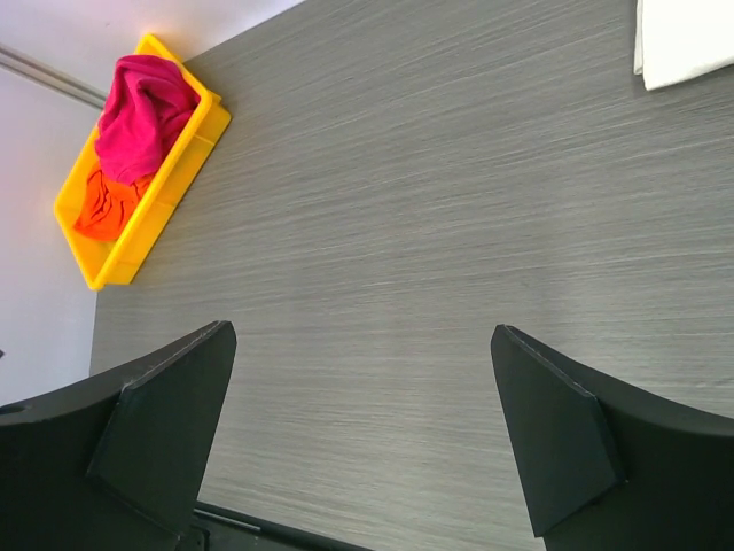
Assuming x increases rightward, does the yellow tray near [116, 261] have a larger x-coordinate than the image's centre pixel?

no

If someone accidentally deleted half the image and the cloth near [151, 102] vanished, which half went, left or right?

left

